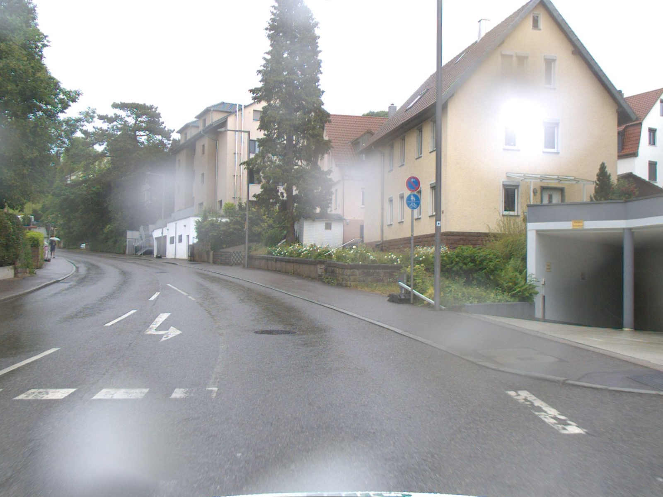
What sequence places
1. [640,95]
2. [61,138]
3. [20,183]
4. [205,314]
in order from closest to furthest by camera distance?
1. [205,314]
2. [20,183]
3. [61,138]
4. [640,95]

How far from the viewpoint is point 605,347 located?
1040cm

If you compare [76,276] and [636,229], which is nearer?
[636,229]

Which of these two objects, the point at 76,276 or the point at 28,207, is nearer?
the point at 28,207

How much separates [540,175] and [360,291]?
12.4 meters

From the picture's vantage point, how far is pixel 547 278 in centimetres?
1928

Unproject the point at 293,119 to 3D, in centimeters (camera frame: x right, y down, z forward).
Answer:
(-222, -723, 3932)

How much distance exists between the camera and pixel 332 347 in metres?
10.6

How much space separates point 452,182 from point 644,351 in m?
20.1

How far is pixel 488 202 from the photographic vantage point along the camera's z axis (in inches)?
1190

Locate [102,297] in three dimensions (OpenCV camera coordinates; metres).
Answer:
(-7.07, 1.46, 20.60)

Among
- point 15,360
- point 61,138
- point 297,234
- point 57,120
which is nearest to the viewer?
point 15,360

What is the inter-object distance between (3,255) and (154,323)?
1210cm

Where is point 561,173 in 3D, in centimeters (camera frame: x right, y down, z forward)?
(1065, -332, 3107)

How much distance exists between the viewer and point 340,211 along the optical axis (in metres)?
48.8

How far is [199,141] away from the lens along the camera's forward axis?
69467 mm

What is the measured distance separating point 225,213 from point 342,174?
17091 millimetres

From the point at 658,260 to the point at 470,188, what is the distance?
829 cm

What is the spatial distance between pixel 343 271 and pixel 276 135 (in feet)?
54.8

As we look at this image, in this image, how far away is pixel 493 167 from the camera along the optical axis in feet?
99.5

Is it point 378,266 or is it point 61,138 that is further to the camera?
point 61,138

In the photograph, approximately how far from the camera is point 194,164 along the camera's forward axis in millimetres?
74561

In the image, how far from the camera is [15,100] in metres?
24.8
